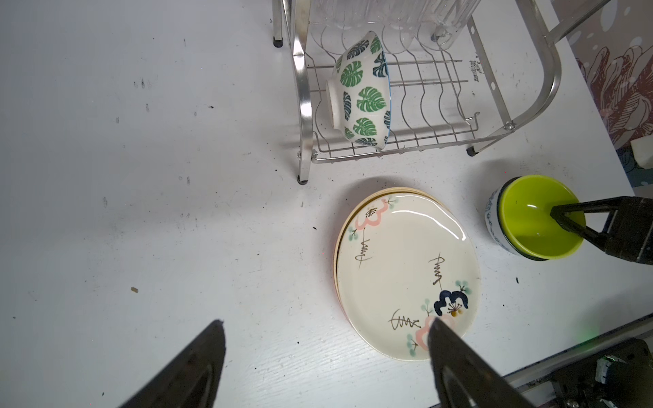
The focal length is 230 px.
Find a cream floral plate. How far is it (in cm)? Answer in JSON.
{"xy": [406, 276], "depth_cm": 31.6}
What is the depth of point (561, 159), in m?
0.451
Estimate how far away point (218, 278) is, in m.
0.297
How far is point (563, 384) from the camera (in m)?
0.340
